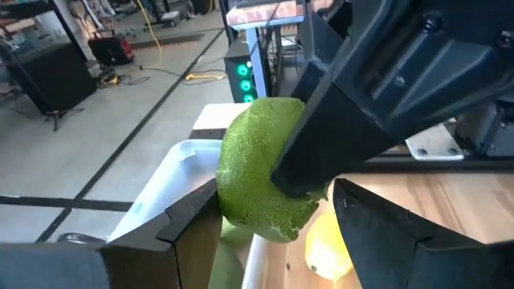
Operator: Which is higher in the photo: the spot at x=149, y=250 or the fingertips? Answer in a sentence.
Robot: The fingertips are higher in the photo.
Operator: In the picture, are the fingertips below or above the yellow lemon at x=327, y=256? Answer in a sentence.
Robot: In the picture, the fingertips are above the yellow lemon at x=327, y=256.
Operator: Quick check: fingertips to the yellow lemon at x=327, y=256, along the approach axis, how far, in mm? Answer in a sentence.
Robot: In the gripper's forward direction, the gap from the tips to the yellow lemon at x=327, y=256 measures 69mm.
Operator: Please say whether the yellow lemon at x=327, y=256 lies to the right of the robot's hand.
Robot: Yes
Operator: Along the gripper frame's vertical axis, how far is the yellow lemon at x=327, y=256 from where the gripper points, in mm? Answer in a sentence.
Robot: The up/down offset of the yellow lemon at x=327, y=256 from the tool axis, in the tool frame, is 98mm down.
